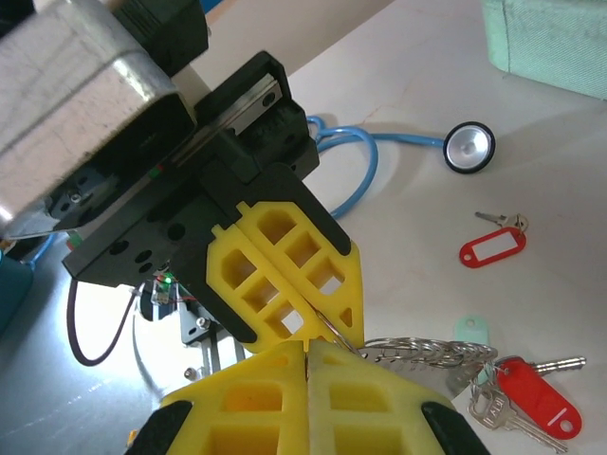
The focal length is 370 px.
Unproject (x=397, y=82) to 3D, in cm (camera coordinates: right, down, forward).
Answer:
(11.6, -17.4, 44.7)

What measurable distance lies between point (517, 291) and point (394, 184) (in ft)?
0.50

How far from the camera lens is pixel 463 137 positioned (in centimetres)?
33.3

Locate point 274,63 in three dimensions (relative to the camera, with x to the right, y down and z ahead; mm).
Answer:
(-10, -59, 134)

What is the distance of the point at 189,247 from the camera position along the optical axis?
4.87 inches

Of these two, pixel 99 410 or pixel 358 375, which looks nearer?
pixel 358 375

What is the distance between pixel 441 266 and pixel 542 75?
0.661ft

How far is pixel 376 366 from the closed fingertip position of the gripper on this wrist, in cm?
2.2

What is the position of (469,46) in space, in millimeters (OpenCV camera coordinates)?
(189, -204, 418)

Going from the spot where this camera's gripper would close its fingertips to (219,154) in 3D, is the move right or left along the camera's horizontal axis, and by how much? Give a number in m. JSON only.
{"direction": "left", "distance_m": 0.029}

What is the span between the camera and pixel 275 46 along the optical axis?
1.934 ft

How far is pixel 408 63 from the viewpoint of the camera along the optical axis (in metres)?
0.46

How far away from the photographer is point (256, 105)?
0.14 metres

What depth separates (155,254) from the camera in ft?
0.46

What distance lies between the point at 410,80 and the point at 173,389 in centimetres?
43.1

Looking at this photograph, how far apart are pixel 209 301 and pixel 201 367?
284mm

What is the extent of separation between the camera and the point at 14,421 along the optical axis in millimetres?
482

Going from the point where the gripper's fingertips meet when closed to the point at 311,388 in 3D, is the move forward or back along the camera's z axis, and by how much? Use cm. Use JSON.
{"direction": "back", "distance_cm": 2.6}

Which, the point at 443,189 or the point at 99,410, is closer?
the point at 443,189

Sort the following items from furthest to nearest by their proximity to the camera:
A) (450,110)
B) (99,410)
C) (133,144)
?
(99,410)
(450,110)
(133,144)

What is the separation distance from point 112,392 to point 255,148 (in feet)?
1.31

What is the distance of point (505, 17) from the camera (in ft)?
1.05

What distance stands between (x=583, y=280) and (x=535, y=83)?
201 millimetres

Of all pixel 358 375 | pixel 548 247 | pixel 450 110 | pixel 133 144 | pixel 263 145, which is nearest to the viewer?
pixel 358 375

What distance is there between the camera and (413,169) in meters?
0.37

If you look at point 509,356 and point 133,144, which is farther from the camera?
point 509,356

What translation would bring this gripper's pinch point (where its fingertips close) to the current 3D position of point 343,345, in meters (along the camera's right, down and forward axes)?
(0.013, 0.005, 0.028)
